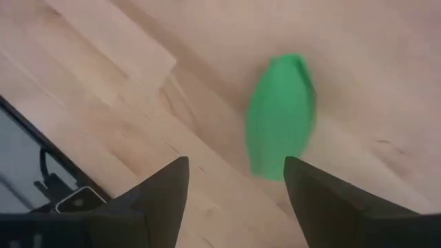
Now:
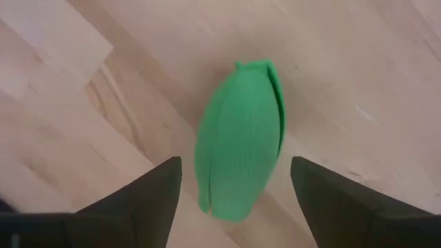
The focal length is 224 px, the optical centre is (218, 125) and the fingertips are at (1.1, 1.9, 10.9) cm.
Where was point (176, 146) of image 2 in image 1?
[229, 131]
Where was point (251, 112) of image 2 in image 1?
[285, 94]
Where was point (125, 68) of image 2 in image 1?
[186, 74]
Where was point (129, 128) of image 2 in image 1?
[191, 120]
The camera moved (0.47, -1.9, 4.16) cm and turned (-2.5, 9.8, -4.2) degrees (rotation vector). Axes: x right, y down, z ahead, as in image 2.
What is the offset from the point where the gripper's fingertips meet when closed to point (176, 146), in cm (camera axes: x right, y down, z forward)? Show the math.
Same point in image 1: (229, 131)
Lens distortion: small
Corrected for the turn = (229, 131) rotated by (2.5, -9.8, 4.2) degrees = (190, 121)
Shift in y = 121 − 146 = -25 px
Pixels from centre = 121 − 125 = -4 px
Depth = (focal length × move down − pixels from centre × move ahead) ÷ shift = (224 × (-1.9) − (-4) × 4.16) ÷ (-25) = (-425.6 − (-16.64)) ÷ (-25) = -408.96 ÷ (-25) = 16.4 cm
Right of the camera = (x − centre x) × depth ÷ focal length = (176 − 218) × 16.4 ÷ 224 = -3.1 cm
Down from the camera = (y − centre y) × depth ÷ focal length = (146 − 125) × 16.4 ÷ 224 = 1.5 cm
From the fingertips = (right, down, depth) − fingertips = (-3.1, 1.5, 16.4) − (1.1, 1.9, 10.9) = (-4.2, -0.4, 5.5) cm
Between the fingers? no
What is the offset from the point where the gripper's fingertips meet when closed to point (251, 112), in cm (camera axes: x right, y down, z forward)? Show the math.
Same point in image 1: (285, 94)
Lens distortion: small
Corrected for the turn = (285, 94) rotated by (2.5, -9.8, 4.2) degrees = (248, 89)
Shift in y = 89 − 112 = -23 px
Pixels from centre = 89 − 125 = -36 px
Depth = (focal length × move down − pixels from centre × move ahead) ÷ shift = (224 × (-1.9) − (-36) × 4.16) ÷ (-23) = (-425.6 − (-149.76)) ÷ (-23) = -275.84 ÷ (-23) = 12.0 cm
Right of the camera = (x − centre x) × depth ÷ focal length = (251 − 218) × 12.0 ÷ 224 = 1.8 cm
Down from the camera = (y − centre y) × depth ÷ focal length = (112 − 125) × 12.0 ÷ 224 = -0.7 cm
From the fingertips = (right, down, depth) − fingertips = (1.8, -0.7, 12.0) − (1.1, 1.9, 10.9) = (0.7, -2.6, 1.1) cm
Between the fingers? no
